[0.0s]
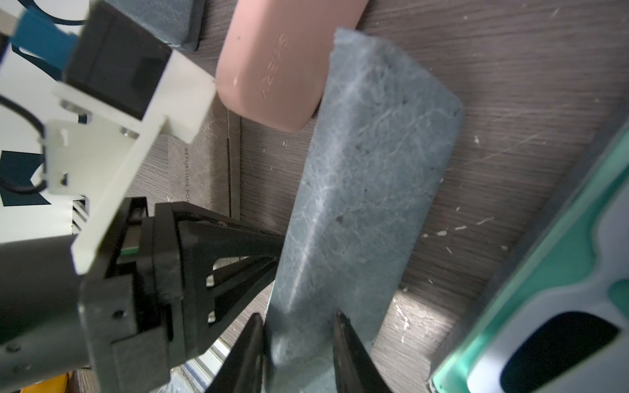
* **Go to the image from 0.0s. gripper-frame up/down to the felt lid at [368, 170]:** Up 6 centimetres
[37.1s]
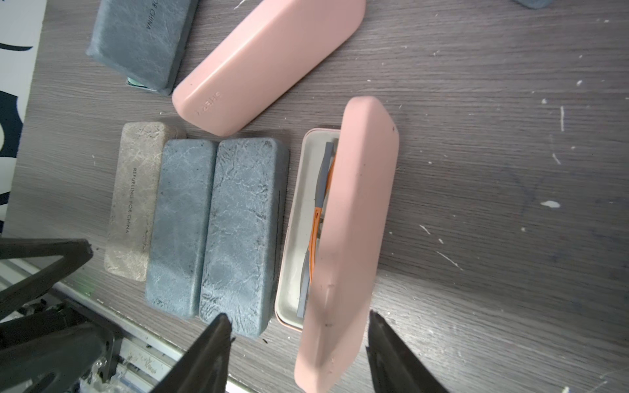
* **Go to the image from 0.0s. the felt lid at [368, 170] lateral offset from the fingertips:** Right 2 centimetres
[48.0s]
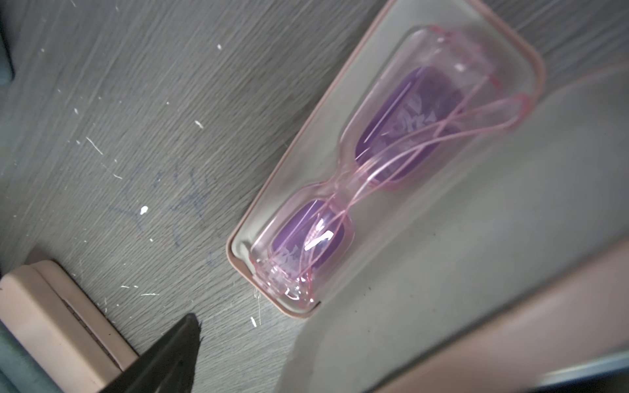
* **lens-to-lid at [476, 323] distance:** 12 centimetres
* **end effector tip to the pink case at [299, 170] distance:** 7 centimetres
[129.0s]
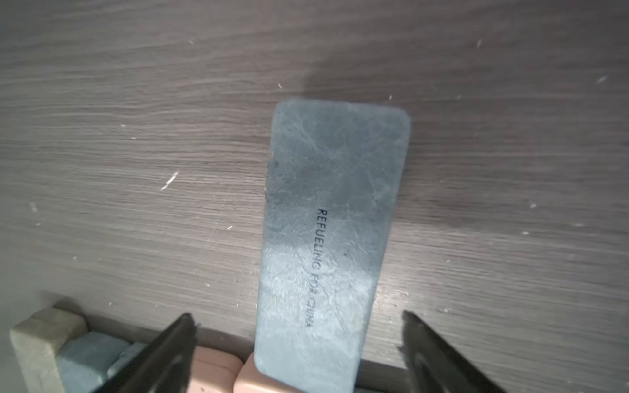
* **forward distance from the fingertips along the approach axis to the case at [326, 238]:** 2 centimetres
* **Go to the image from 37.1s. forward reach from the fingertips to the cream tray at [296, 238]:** 9 centimetres
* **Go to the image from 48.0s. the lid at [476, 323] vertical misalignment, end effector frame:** Down 3 centimetres
